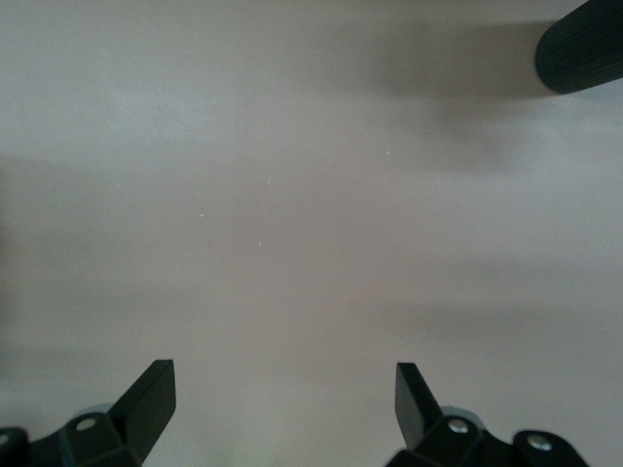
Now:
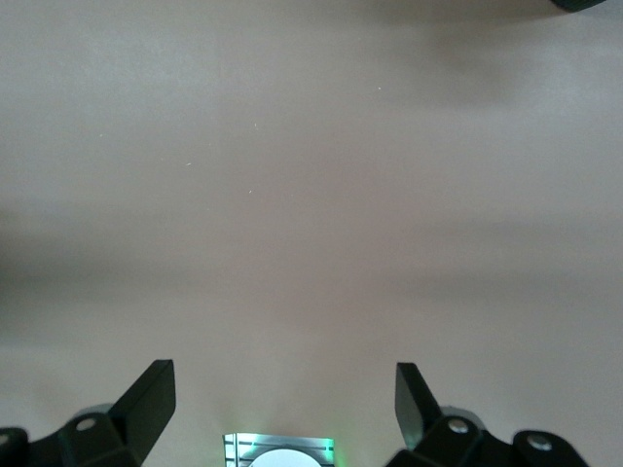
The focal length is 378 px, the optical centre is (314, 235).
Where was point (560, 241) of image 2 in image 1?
[558, 302]
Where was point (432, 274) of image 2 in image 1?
[435, 330]
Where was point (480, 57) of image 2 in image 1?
[481, 129]
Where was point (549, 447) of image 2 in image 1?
on the gripper
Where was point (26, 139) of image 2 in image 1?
[47, 186]
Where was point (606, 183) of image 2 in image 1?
[600, 248]
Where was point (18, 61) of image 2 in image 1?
[48, 115]
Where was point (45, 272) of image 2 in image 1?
[49, 315]
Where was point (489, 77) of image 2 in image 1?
[489, 147]
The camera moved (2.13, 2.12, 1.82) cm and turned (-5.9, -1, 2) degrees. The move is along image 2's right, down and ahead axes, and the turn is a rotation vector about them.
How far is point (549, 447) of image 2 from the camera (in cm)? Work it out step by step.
In image 1: it moves with the camera, so can't triangulate
Estimated depth ~ 9.3 cm
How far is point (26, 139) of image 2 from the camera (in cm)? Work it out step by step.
In image 1: (47, 186)
Lens distortion: small
With the camera's turn undone = (47, 186) rotated by (5.9, 1, -2) degrees = (50, 156)
Disparity in x = 50 - 26 = 24 px
Pixels from centre = 50 - 314 = -264 px
Depth = (focal length * move right - pixels from centre * move ahead) / disparity = (378 * 2.13 - (-264) * 1.82) / 24 = (805.14 - (-480.48)) / 24 = 1285.62 / 24 = 53.6 cm
